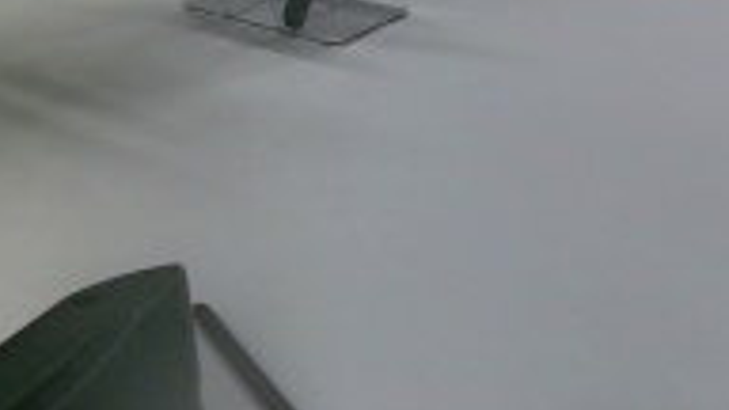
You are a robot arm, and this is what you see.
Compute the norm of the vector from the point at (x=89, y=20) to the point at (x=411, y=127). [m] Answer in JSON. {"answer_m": 0.246}
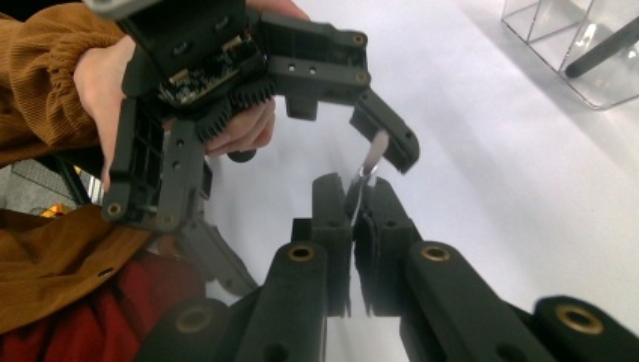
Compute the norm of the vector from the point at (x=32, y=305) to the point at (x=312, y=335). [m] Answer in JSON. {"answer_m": 0.376}
